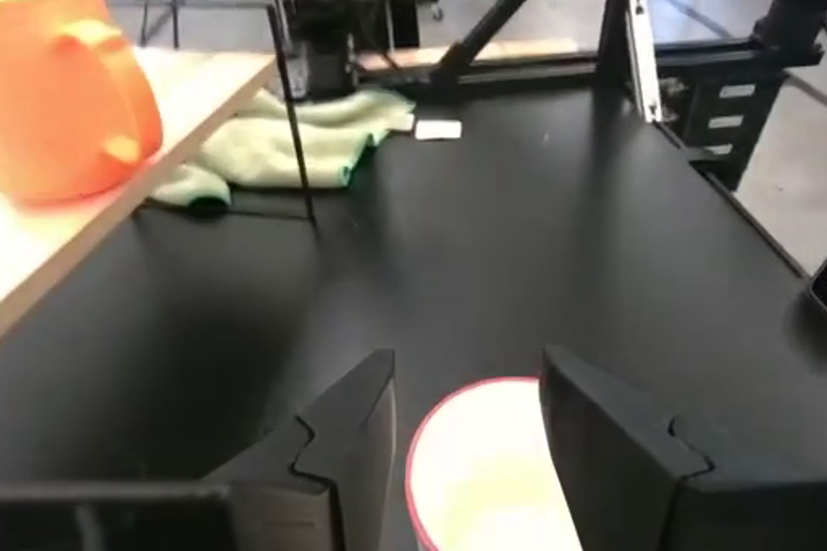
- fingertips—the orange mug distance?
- 23 cm
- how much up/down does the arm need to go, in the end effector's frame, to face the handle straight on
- up 8 cm
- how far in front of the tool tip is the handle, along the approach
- 13 cm
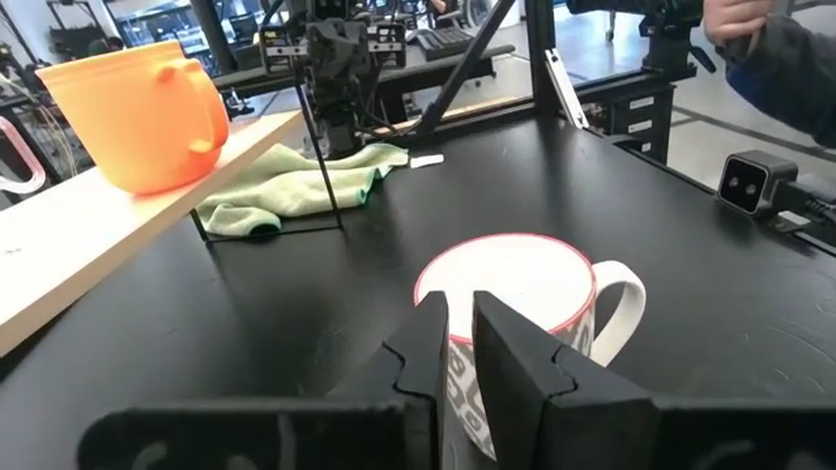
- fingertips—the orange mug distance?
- 27 cm
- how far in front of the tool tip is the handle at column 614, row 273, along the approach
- 9 cm
